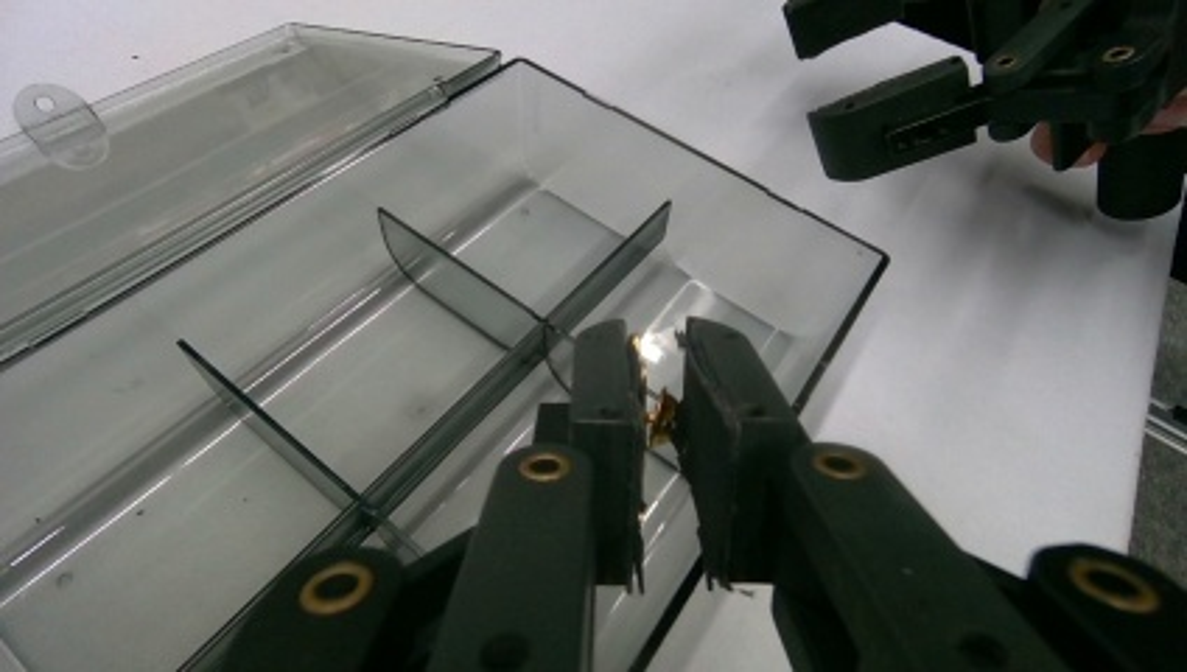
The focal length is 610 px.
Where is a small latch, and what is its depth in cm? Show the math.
Location: (60, 121)
Opposite edges: (39, 149), (85, 103)
Apparent span = √((85 − 39)² + (149 − 103)²) = 65 px
Real span ≈ 2.3 cm
Depth = focal length × real span ÷ apparent span = 610 × 2.3 ÷ 65 = 21.6 cm
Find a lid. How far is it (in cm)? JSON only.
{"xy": [138, 175], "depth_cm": 19.9}
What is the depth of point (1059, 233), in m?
0.235
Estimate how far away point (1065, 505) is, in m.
0.167
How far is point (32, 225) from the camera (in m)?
0.182
